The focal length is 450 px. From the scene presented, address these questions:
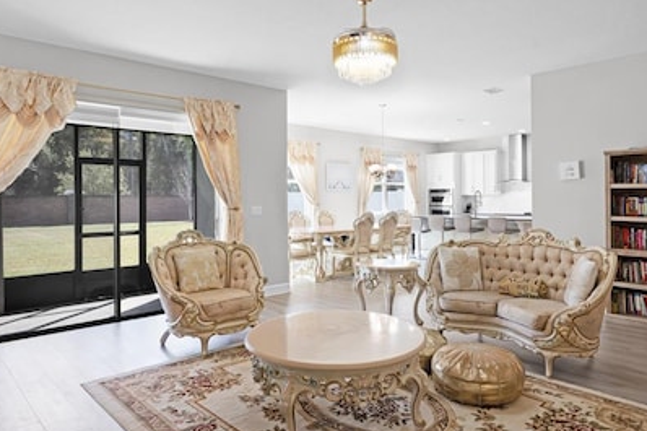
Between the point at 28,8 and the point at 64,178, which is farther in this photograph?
the point at 64,178

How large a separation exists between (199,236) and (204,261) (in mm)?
305

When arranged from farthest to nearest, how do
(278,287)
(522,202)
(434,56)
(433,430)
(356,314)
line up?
(522,202) → (278,287) → (434,56) → (356,314) → (433,430)

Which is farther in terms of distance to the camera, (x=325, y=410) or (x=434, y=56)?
(x=434, y=56)

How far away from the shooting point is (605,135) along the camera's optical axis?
16.4ft

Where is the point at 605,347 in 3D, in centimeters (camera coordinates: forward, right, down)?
(387, 246, 114)

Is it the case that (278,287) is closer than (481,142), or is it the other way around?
(278,287)

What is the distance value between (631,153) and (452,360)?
133 inches

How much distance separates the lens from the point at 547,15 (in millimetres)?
3697

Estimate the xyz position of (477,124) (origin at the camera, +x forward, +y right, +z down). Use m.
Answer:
(8.97, 3.13, -1.86)

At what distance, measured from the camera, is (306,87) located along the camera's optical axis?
6123 mm

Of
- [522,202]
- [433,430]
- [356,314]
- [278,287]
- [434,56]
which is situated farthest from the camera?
[522,202]

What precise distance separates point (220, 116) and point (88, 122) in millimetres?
1434

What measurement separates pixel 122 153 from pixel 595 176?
541 centimetres

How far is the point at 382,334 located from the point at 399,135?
8.41 meters

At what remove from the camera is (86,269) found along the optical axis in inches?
204

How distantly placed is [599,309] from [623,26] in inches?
103

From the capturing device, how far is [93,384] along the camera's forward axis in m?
3.28

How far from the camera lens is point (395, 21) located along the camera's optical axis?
3.84 metres

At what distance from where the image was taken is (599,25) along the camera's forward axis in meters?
3.91

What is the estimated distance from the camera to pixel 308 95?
6.59m

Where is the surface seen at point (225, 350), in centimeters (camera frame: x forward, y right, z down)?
(396, -84, 116)

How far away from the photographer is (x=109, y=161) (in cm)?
510
